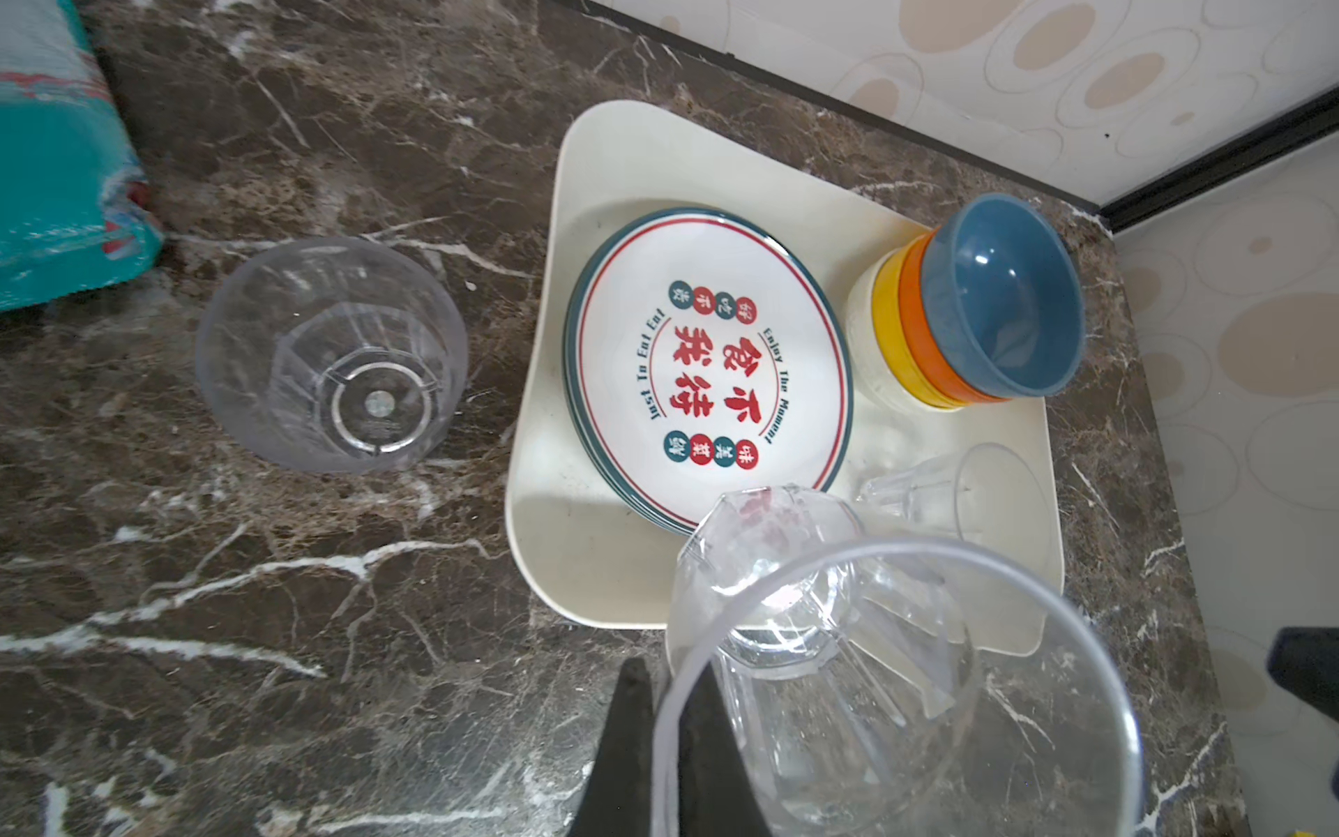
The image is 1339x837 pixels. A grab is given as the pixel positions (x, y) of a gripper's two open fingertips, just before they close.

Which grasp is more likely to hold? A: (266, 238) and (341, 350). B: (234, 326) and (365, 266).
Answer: A

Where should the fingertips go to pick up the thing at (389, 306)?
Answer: [[389, 382], [515, 337]]

